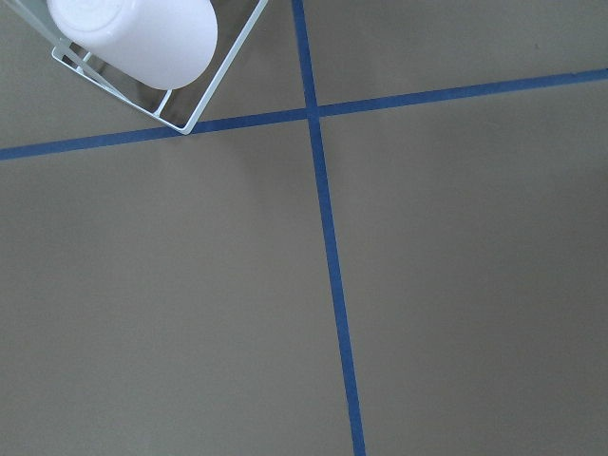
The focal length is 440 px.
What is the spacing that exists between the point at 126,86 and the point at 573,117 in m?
0.394

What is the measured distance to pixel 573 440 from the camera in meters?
0.379

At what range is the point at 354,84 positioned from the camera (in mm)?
389

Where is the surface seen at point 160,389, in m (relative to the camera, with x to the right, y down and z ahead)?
(-0.124, 0.137, 0.378)

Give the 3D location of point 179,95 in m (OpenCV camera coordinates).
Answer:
(-0.109, -0.118, 0.386)

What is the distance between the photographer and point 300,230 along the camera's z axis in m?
0.384

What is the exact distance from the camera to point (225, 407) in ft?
1.241

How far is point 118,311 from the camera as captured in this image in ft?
1.248

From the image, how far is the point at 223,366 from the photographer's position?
14.94 inches

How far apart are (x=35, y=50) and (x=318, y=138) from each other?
26.2 cm

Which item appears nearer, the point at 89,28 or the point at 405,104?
the point at 89,28

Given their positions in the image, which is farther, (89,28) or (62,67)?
(62,67)

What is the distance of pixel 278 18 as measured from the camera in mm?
391

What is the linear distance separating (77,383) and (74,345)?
0.107 ft

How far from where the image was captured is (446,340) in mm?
382

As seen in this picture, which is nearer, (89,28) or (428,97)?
(89,28)

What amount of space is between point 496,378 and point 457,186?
169 mm

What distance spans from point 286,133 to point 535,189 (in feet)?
0.734

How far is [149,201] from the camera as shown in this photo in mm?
384

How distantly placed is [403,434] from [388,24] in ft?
1.176

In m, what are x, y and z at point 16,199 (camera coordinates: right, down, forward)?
(-0.251, -0.027, 0.384)
